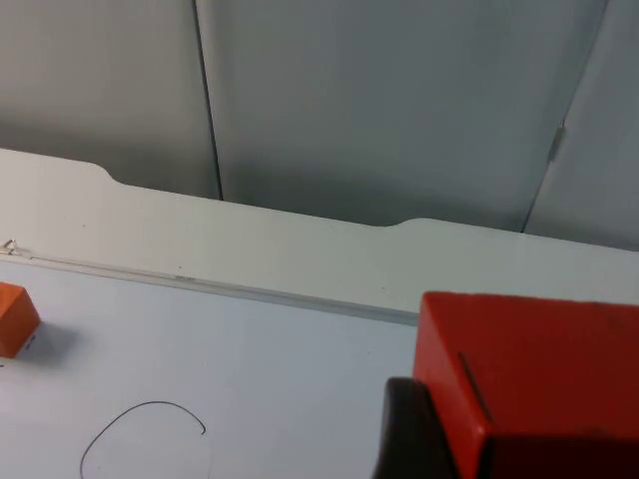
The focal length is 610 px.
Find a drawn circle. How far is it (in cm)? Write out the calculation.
Position in the image: (141, 434)
Edge pixels: (94, 440), (208, 440)
Span in pixels = 208 - 94 = 114 px
Physical span: about 9.7 cm
Depth = focal length * physical span / span in pixels = 610 * 9.7 / 114 = 51.9 cm
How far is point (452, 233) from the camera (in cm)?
73.4
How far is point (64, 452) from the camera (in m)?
0.517
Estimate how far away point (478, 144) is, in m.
0.692
